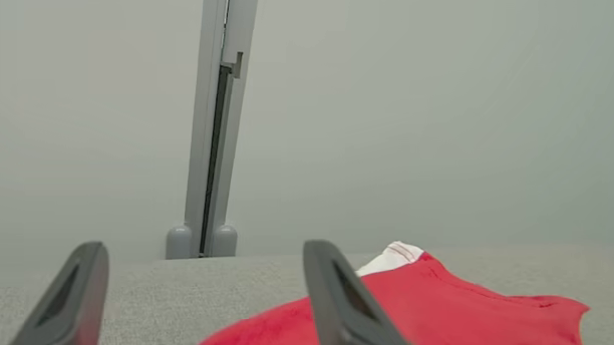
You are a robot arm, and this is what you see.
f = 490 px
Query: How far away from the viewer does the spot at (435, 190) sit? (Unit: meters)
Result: The camera sees the spot at (435, 190) at a depth of 0.915 meters.
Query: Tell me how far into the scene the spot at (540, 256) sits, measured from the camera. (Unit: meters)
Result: The spot at (540, 256) lies at roughly 0.595 meters from the camera.
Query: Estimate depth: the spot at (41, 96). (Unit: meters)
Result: By my estimate, the spot at (41, 96) is 0.588 meters from the camera.
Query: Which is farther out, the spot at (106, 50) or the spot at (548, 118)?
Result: Comparing how far the spot at (106, 50) and the spot at (548, 118) are from the camera, the farther is the spot at (548, 118).
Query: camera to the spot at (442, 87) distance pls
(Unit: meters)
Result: The spot at (442, 87) has a depth from the camera of 0.839 meters.
